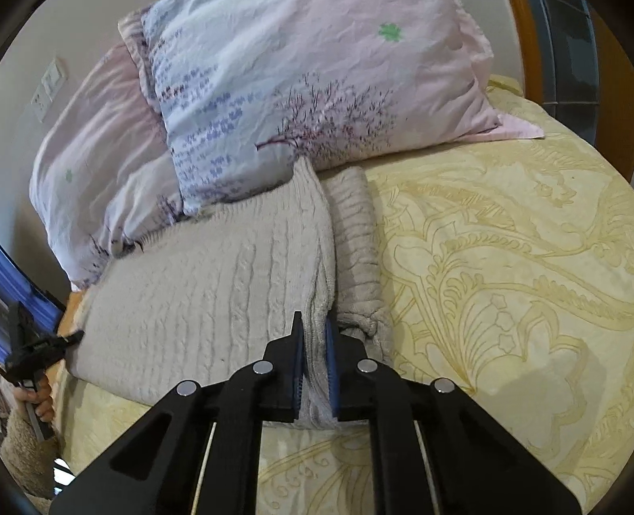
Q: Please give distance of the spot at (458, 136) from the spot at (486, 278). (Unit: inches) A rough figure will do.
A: 7 in.
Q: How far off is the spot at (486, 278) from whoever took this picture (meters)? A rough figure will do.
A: 0.13 m.
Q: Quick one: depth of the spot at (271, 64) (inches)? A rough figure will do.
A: 7 in.
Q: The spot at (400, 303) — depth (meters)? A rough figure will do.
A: 0.14 m.
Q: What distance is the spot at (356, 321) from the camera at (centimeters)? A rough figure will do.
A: 13 cm.
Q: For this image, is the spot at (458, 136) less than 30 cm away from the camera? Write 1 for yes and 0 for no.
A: 1
